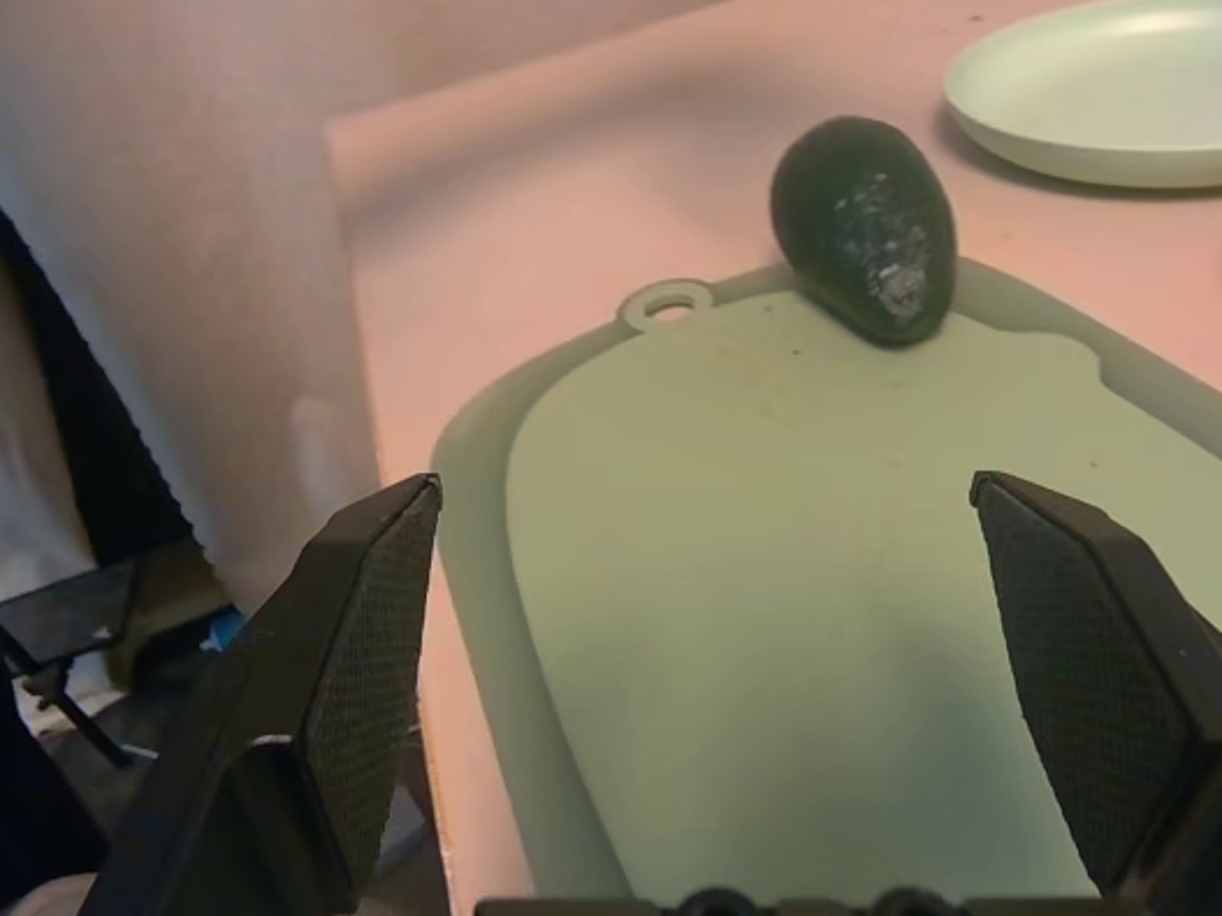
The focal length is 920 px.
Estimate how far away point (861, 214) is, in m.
0.307
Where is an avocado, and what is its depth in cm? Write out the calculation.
Position in the image: (866, 219)
Endpoints: (795, 274), (944, 192)
Span in pixels = √((944 − 795)² + (274 − 192)²) = 170 px
Physical span ≈ 5.7 cm
Distance = focal length × physical span ÷ span in pixels = 920 × 5.7 ÷ 170 = 30.8 cm
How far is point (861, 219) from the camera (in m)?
0.306
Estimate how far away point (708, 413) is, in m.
0.305
